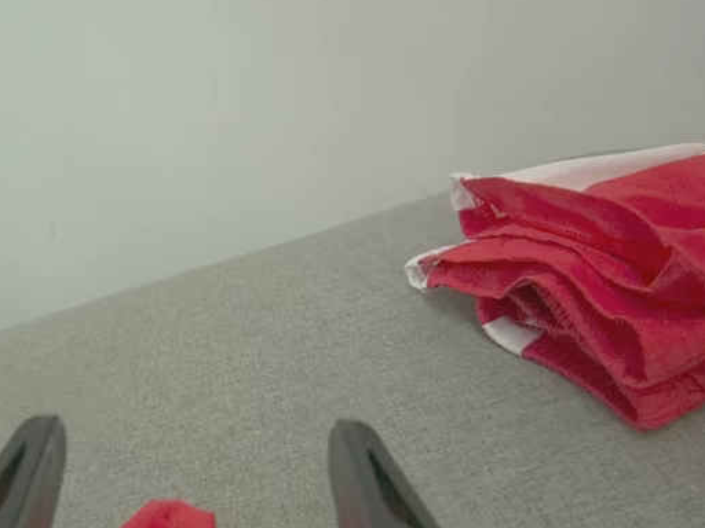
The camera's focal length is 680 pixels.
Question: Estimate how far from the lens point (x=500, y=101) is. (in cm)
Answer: 67.9 cm

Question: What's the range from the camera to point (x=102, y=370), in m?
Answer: 0.340 m

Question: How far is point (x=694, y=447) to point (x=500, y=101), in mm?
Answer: 484 mm

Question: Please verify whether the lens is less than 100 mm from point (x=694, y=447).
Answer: no

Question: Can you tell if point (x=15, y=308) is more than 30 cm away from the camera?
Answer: yes

